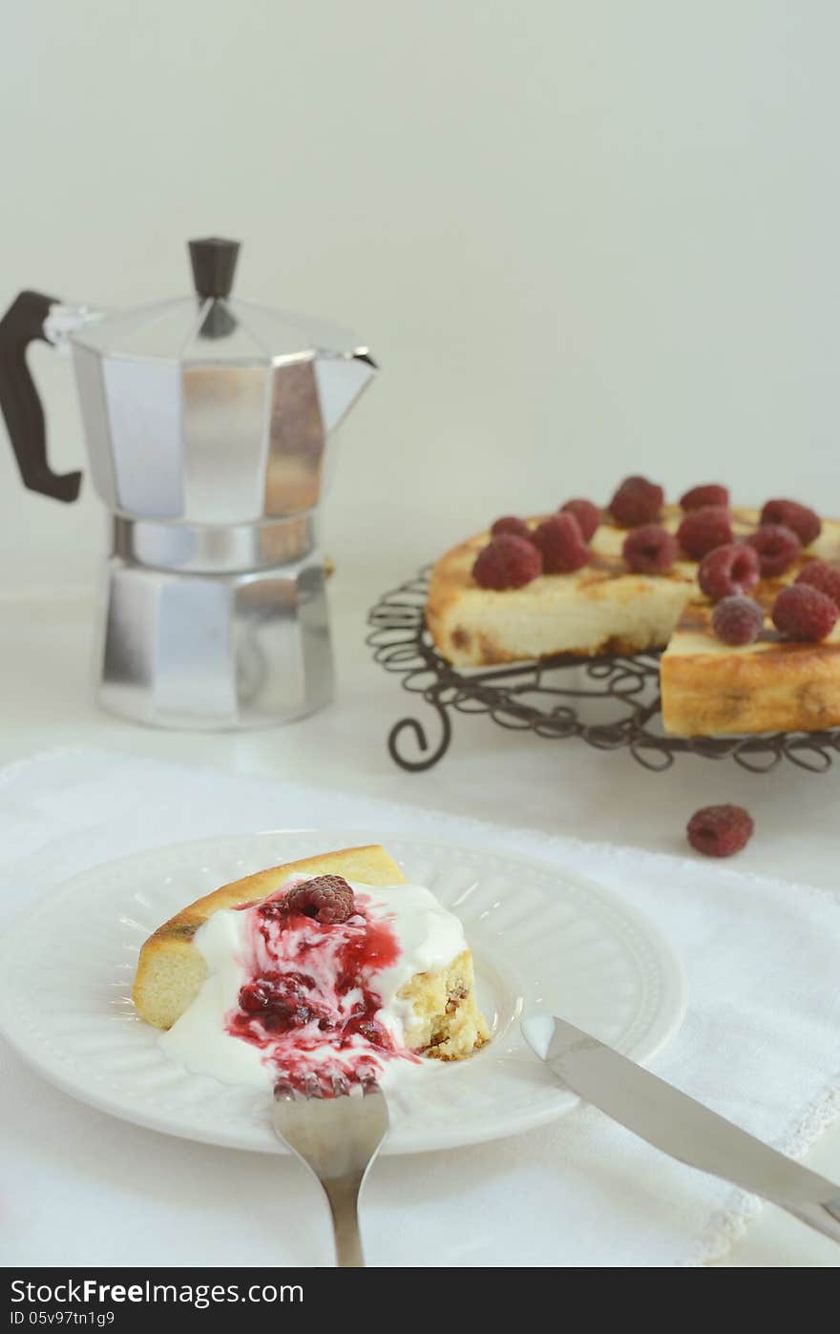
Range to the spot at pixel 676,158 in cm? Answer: Roughly 116.5 centimetres from the viewpoint.
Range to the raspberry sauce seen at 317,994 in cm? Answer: Roughly 60.4 centimetres from the viewpoint.
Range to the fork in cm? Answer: Roughly 55.1 centimetres from the viewpoint.
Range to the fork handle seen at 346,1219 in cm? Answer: Roughly 53.5 centimetres from the viewpoint.
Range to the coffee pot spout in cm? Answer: Roughly 91.8 centimetres from the viewpoint.
